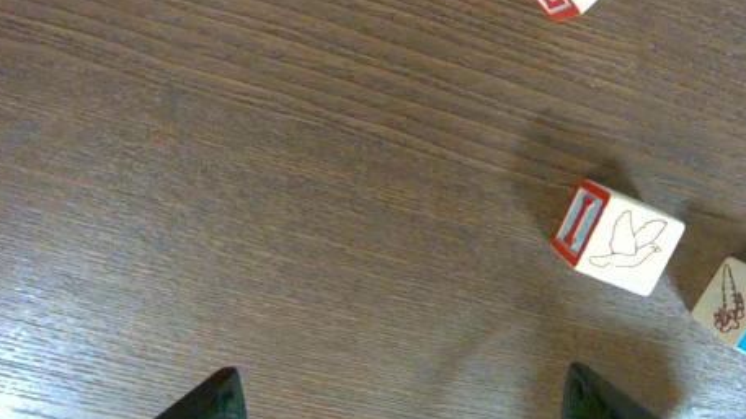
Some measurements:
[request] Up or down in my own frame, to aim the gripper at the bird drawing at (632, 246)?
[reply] down
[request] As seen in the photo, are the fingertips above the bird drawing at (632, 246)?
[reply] no
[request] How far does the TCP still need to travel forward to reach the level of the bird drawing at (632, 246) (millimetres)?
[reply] approximately 90 millimeters
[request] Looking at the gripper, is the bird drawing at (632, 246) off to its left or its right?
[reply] right
